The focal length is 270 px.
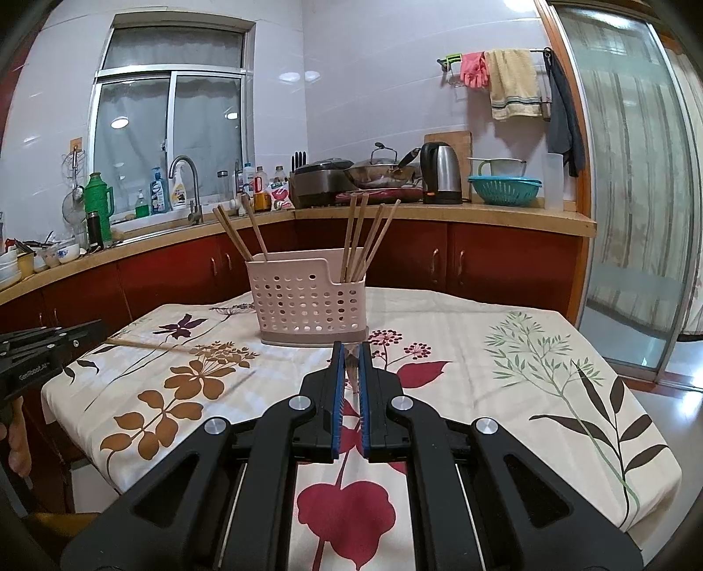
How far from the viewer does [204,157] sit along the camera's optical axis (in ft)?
4.684

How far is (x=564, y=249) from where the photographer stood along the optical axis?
1.666 ft

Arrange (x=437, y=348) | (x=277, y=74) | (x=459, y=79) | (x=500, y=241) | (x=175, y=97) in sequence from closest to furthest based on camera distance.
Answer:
(x=437, y=348)
(x=500, y=241)
(x=459, y=79)
(x=175, y=97)
(x=277, y=74)

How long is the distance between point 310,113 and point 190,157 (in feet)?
2.967

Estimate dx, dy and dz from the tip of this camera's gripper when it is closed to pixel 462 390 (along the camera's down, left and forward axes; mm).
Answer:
(96, -136, 167)

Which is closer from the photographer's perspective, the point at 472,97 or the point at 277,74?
the point at 472,97

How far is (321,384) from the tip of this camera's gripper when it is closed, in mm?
38

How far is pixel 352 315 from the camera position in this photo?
1.352 ft

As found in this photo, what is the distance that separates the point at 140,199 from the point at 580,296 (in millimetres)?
1909

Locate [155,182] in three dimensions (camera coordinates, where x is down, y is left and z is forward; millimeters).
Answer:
(-545, 1055, 1102)

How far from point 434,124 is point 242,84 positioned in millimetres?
1363

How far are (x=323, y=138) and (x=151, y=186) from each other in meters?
1.155

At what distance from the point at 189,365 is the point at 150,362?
0.300 ft

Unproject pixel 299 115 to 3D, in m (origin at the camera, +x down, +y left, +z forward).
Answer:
(-1.224, 0.379, 1.684)

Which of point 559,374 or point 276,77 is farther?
point 276,77

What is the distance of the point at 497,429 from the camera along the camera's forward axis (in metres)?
0.063

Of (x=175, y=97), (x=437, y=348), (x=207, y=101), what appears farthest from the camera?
(x=207, y=101)

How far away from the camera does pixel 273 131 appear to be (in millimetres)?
1572

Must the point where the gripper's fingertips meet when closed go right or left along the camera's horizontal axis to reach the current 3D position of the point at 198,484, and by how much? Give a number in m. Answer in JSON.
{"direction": "left", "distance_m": 0.038}

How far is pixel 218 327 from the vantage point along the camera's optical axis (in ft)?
1.659

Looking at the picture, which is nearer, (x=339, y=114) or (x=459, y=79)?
(x=459, y=79)

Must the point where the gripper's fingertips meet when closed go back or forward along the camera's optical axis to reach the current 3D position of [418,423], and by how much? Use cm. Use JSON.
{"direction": "back", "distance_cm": 6.0}

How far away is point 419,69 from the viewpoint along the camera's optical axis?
1074 mm

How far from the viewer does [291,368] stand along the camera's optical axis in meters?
0.374

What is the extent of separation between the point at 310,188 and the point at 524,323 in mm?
1101

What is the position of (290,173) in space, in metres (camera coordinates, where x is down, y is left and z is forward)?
(-0.630, 0.351, 1.444)

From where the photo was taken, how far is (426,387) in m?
0.313
